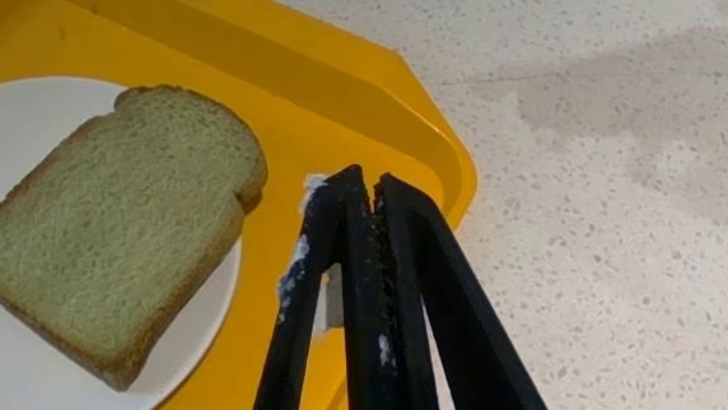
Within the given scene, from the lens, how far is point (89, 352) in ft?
1.10

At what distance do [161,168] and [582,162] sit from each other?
0.21 meters

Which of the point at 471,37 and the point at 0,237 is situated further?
the point at 471,37

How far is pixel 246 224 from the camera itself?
40.0 cm

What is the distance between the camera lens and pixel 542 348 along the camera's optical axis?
374 millimetres

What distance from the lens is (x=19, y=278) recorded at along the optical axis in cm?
35.1

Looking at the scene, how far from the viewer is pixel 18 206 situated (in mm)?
367

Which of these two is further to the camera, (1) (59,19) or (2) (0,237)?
(1) (59,19)

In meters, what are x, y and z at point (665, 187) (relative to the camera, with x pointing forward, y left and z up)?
(0.426, -0.150, 0.008)

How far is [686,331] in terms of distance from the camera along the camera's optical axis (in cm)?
38.4

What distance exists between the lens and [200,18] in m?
0.44

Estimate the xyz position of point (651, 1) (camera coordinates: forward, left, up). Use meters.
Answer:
(0.496, -0.165, 0.118)

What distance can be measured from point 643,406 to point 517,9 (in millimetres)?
238

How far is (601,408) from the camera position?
1.185 ft

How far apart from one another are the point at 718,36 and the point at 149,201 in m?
0.33

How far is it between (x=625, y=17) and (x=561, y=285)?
184 mm

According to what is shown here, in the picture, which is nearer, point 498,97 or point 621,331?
point 621,331

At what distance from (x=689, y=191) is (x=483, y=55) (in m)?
0.13

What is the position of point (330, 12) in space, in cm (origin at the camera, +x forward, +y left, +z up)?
(48.0, 2.1, 11.2)

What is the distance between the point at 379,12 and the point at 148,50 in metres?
0.14

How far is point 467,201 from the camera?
1.328ft
